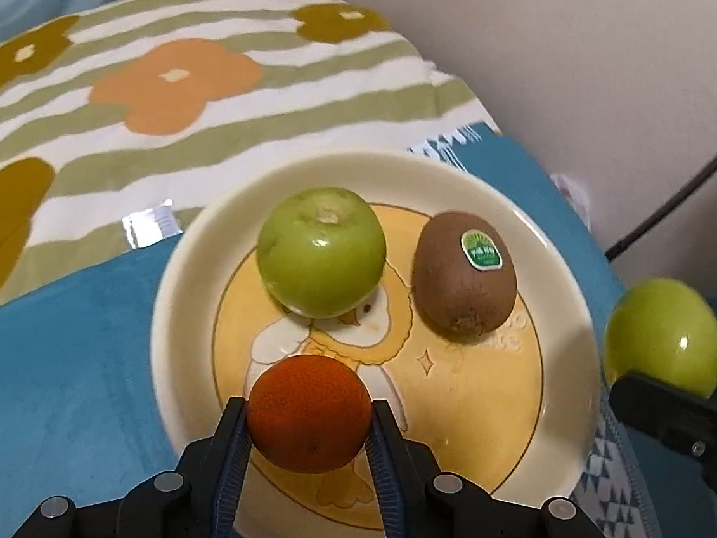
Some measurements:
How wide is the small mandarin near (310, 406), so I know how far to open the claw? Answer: 1.4in
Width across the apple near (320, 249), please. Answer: 2.0in
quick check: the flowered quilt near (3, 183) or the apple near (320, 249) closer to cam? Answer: the apple
